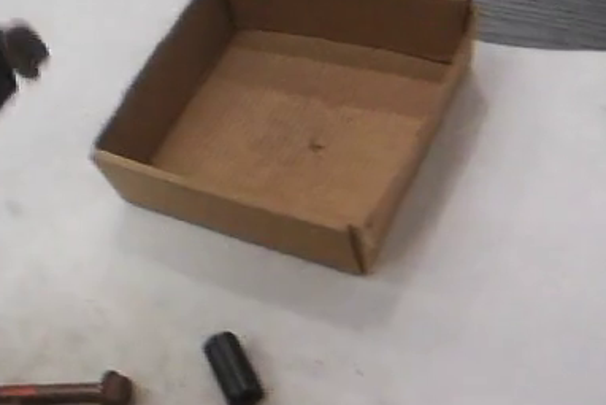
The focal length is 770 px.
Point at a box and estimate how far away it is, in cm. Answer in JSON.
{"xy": [226, 212], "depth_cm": 38.7}
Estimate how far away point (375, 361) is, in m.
0.354
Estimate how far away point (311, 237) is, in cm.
36.7
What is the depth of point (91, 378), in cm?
38.5
